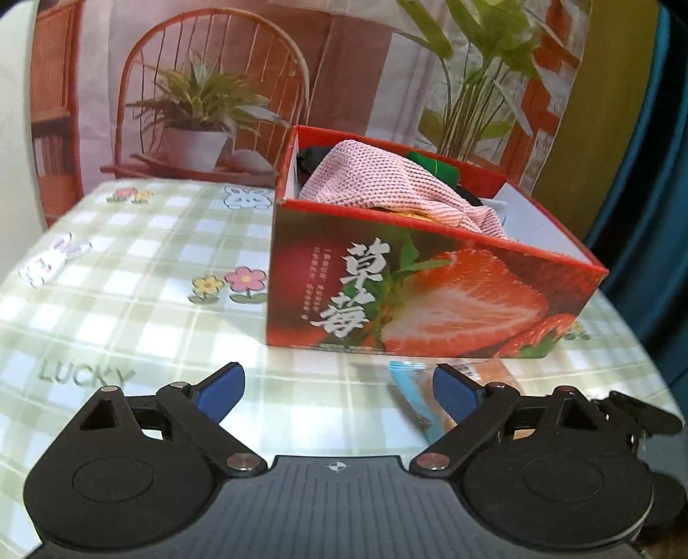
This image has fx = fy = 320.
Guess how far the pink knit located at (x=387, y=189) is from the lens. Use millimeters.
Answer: 227mm
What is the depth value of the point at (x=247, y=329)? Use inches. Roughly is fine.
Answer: 10in
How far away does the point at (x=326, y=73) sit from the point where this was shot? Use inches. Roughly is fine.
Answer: 18in
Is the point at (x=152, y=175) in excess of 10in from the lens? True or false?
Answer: true
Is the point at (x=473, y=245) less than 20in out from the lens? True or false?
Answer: true
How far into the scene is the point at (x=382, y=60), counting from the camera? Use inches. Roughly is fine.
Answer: 18in
